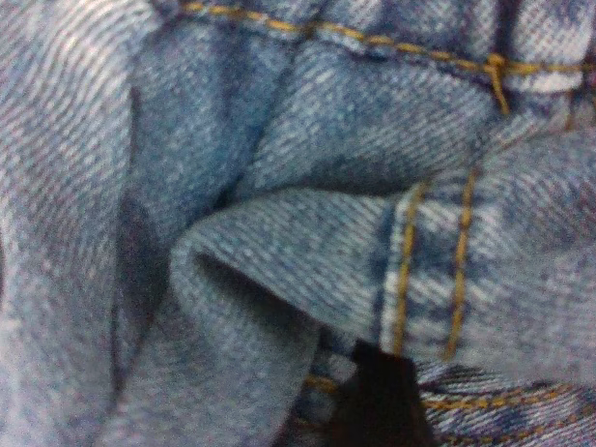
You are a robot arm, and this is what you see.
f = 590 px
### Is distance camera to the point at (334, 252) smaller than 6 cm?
No

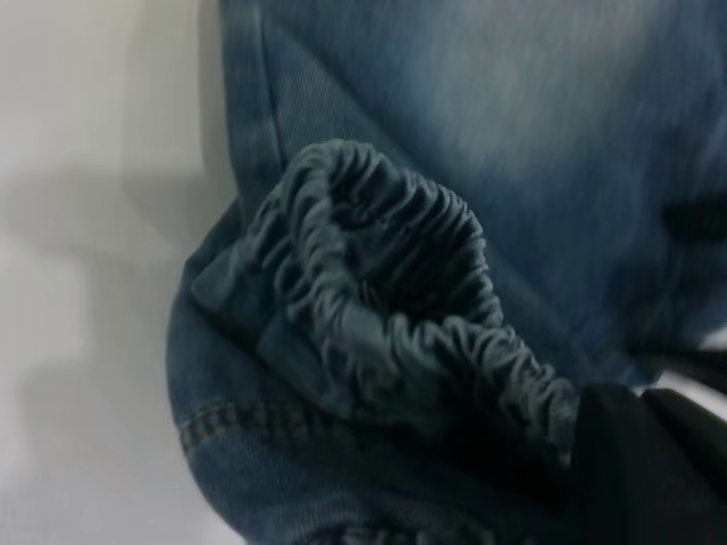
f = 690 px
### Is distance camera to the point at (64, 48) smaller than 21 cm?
No

